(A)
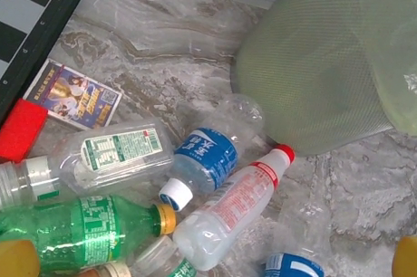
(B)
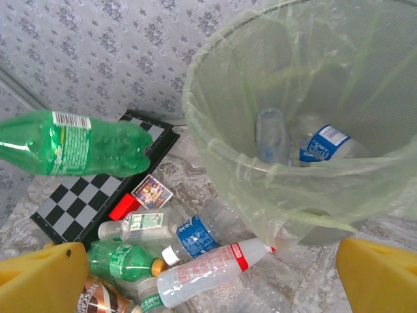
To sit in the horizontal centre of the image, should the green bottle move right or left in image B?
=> right
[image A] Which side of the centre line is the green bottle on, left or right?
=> left
